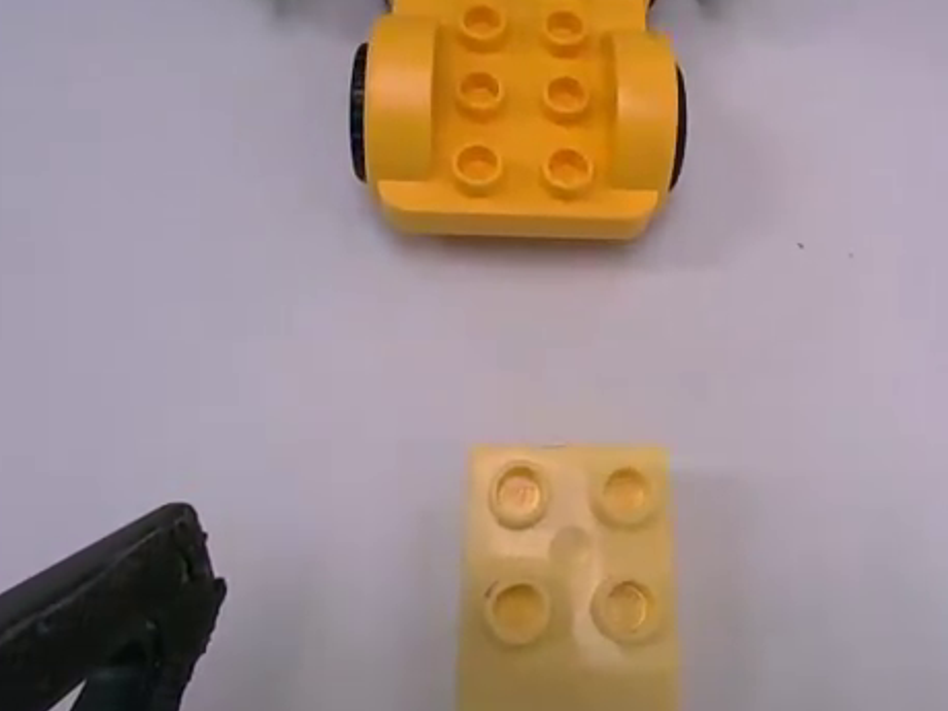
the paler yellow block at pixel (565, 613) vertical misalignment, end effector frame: 0.025 m down.
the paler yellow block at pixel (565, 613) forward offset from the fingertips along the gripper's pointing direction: 0.011 m.
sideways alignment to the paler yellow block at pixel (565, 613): 0.005 m to the left.
